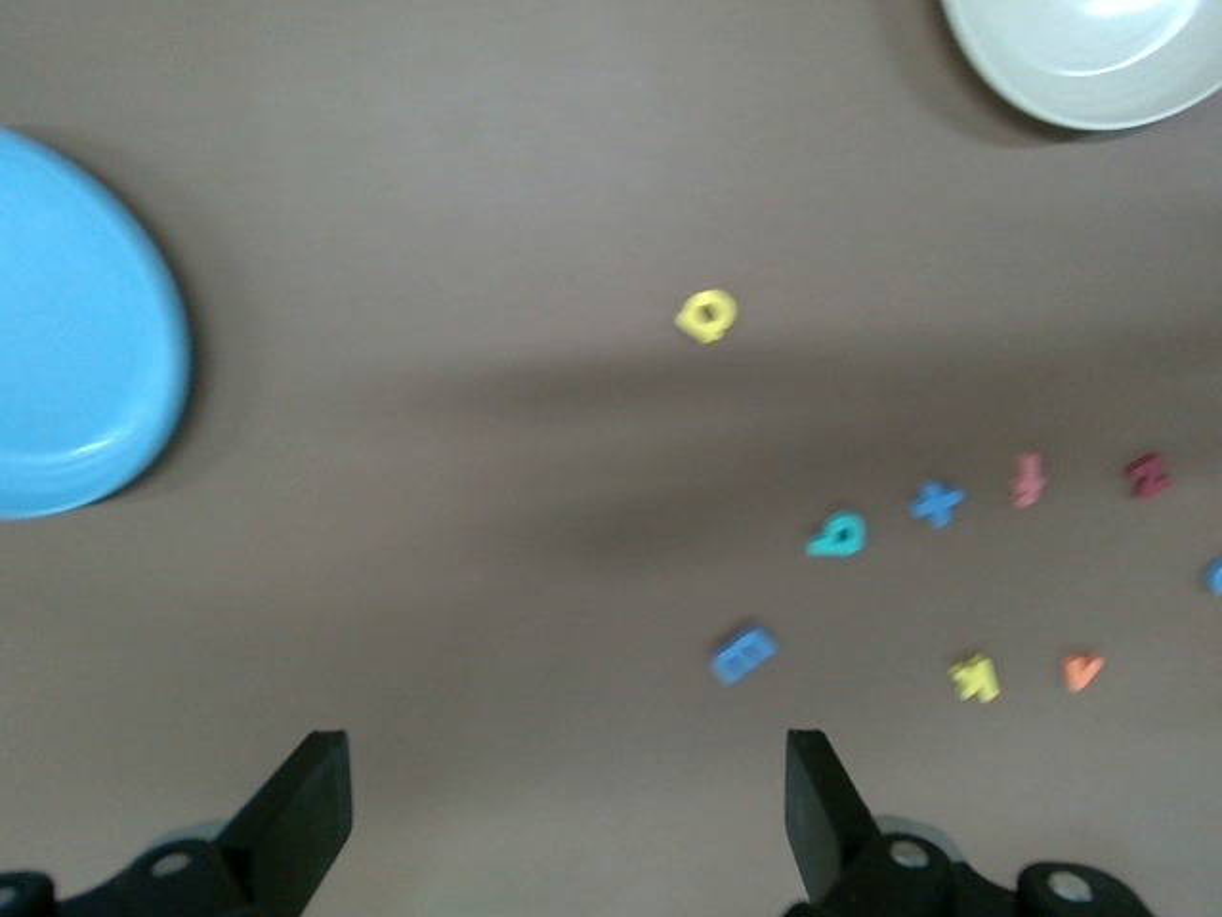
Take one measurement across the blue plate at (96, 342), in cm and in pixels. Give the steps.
Real size ≈ 16.4 cm
Edges: (95, 182), (95, 499)
Size in the image = 499 − 182 = 317 px
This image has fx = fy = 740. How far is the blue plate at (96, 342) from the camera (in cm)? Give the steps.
Distance from the camera = focal length × real size / size in the image = 740 × 16.4 / 317 = 38.3 cm
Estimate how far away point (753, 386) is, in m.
0.433
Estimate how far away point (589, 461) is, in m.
0.438
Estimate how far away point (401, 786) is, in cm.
49.1
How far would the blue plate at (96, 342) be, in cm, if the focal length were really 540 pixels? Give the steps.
Distance from the camera = focal length × real size / size in the image = 540 × 16.4 / 317 = 27.9 cm
